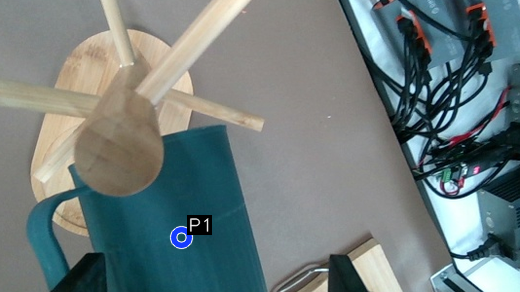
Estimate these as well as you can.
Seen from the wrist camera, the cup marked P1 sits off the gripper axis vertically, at 0.9 in up.
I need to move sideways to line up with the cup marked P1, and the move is 0.5 in to the left.
